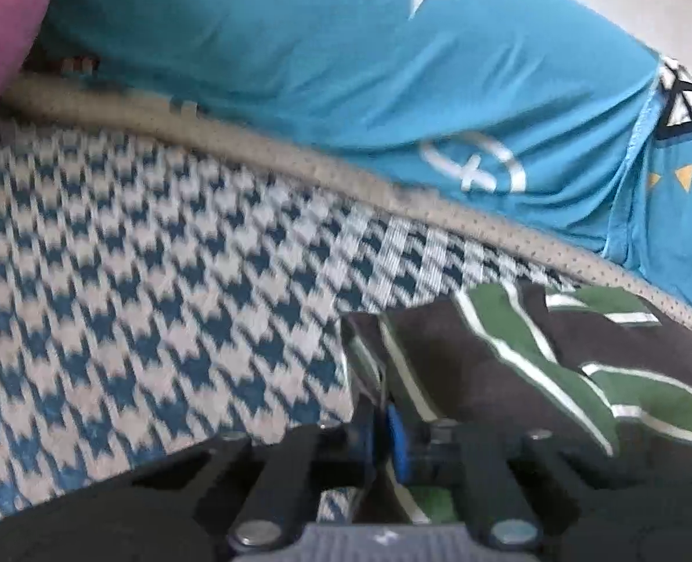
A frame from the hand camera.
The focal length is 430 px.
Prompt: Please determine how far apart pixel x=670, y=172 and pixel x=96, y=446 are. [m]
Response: approx. 0.369 metres

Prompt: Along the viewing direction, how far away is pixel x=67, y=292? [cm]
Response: approx. 16.7 centimetres

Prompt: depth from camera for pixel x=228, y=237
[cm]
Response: approx. 21.2 centimetres

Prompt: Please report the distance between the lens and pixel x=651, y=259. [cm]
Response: approx. 27.2 centimetres

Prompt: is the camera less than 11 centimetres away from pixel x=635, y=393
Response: no

